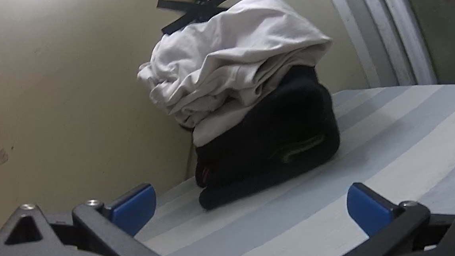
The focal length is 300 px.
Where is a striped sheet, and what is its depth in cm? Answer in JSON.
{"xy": [446, 148], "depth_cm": 19.8}
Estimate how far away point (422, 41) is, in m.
0.415
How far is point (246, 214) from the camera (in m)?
0.275
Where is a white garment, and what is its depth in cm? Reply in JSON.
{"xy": [234, 58], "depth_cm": 31.2}
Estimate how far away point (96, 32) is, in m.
0.467
